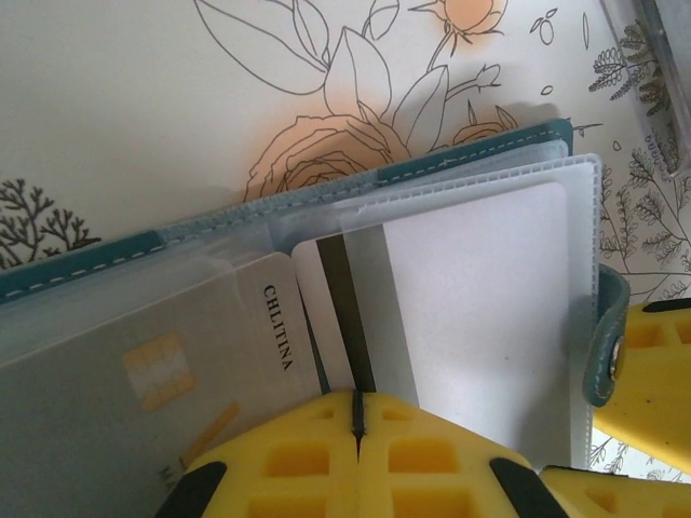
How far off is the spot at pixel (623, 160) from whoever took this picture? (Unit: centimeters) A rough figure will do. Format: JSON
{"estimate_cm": 13}
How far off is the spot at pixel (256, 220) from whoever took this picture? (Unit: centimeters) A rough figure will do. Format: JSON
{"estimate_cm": 8}
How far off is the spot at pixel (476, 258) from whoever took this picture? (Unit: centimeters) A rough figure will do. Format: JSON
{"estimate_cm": 8}
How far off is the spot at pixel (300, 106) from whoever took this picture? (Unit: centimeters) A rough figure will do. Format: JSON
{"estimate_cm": 8}
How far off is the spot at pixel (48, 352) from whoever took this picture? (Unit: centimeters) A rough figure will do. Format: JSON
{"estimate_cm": 6}
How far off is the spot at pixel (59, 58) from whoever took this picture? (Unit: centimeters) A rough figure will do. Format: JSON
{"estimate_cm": 6}
